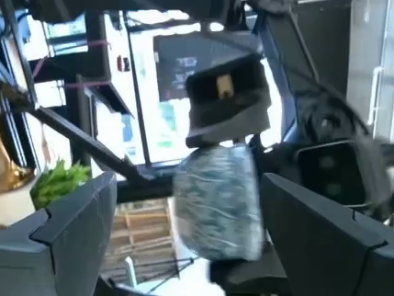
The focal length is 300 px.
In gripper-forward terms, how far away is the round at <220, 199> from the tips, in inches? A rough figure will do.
1 in
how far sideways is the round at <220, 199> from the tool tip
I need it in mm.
19 mm right
